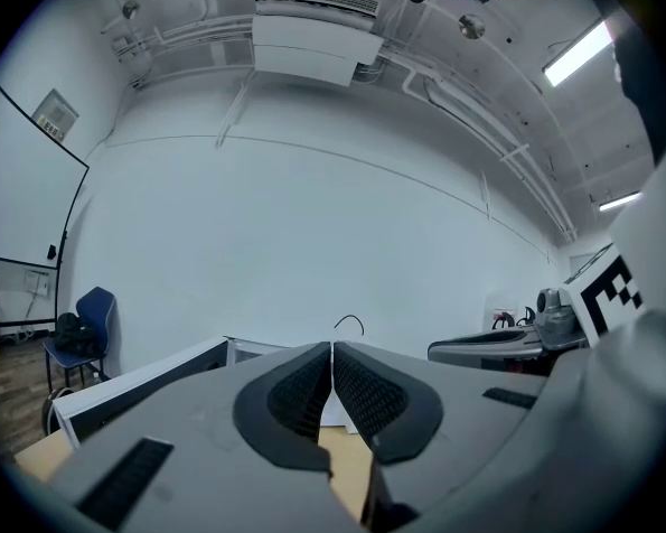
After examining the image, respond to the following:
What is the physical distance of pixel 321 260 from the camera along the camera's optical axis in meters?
0.983

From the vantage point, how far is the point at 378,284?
105.1 centimetres

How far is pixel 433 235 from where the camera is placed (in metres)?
1.219

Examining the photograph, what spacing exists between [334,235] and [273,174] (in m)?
0.569

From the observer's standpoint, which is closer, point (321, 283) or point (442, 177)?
point (321, 283)

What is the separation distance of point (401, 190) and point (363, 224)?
1.567 feet

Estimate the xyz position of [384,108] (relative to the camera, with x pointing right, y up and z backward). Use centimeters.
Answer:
(55.4, 164.4, -131.7)

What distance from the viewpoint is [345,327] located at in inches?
38.27

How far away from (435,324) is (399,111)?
212.3cm

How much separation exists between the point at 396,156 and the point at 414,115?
86.4 cm

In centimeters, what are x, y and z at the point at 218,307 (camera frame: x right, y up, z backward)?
(-63.1, -23.3, -81.8)

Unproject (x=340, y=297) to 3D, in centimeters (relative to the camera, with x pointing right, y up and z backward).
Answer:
(4.6, -18.2, -98.5)

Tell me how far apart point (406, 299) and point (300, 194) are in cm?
98.5

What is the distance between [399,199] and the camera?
1.181m

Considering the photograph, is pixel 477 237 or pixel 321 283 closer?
pixel 321 283

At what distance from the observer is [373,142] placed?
3.966 feet

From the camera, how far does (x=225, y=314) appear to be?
2.703 ft

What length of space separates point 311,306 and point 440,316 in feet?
3.204

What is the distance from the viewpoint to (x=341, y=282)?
0.997 m

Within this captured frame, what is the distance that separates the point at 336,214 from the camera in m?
1.039

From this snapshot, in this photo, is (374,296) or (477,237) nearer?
(374,296)
